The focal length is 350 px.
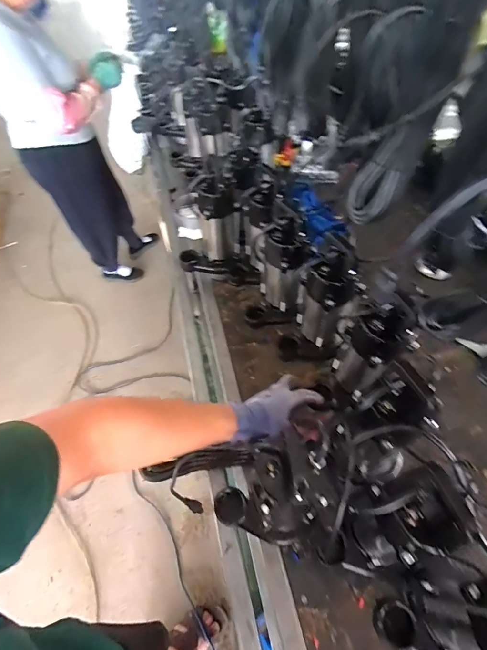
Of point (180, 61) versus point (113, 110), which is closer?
point (180, 61)

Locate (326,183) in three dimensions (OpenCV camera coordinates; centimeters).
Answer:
(28.3, -48.2, 118.0)

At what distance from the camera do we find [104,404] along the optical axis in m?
0.42

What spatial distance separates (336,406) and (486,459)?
303 mm

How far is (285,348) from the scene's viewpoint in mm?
765

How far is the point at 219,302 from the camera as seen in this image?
936mm

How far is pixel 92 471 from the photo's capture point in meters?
0.41

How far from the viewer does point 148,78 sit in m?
1.50

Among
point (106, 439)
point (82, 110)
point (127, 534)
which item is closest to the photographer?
point (106, 439)

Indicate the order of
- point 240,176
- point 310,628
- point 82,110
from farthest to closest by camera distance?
point 82,110 > point 240,176 > point 310,628

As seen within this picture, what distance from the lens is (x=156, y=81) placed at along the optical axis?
1.51 m

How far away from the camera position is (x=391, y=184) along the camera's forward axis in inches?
18.55

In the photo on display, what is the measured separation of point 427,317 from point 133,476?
127.8cm

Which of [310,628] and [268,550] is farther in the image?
[268,550]

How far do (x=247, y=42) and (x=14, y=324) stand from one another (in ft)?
5.66

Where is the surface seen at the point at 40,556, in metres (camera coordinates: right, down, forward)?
(-0.729, 0.830, 1.249)

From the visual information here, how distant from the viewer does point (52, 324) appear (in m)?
1.84

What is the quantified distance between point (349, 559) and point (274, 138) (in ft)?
3.17

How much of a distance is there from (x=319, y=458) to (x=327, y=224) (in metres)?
0.59

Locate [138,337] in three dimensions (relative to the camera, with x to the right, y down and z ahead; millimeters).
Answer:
(-541, 64, 1780)

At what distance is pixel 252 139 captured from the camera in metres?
0.83

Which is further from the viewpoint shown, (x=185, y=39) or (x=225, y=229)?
(x=185, y=39)

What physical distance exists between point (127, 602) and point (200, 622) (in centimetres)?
25.4
